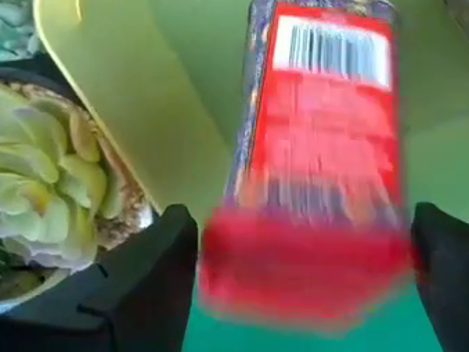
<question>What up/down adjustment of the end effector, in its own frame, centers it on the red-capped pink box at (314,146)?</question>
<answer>About 2.3 cm up.</answer>
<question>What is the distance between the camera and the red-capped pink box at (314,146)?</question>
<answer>Looks like 9.8 cm.</answer>
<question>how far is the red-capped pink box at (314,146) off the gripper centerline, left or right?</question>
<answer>Just about 0.2 cm right.</answer>
